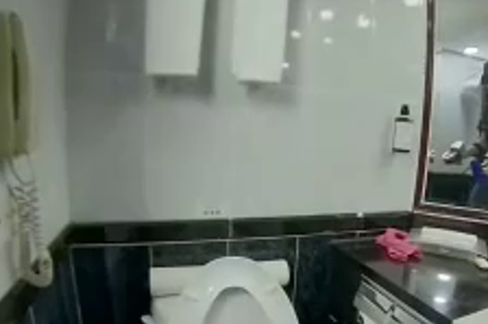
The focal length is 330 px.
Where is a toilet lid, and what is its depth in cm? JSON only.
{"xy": [232, 312], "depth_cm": 79.7}
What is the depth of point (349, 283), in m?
1.00
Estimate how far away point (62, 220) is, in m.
0.76
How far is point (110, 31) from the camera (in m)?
0.76
